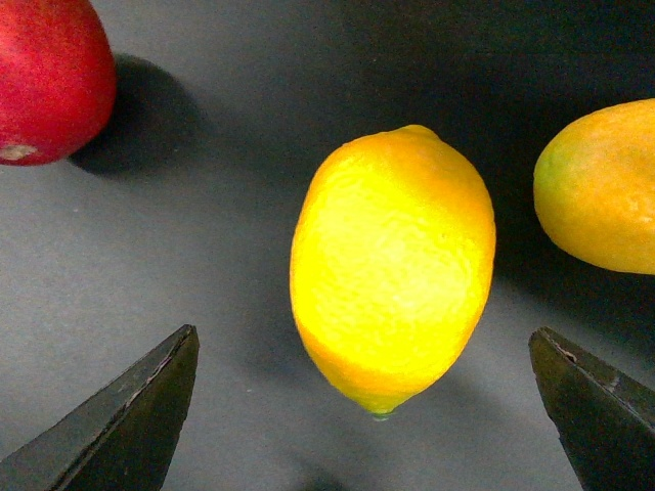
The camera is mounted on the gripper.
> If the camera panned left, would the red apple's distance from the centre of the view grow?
no
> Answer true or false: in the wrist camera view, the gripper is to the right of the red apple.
true
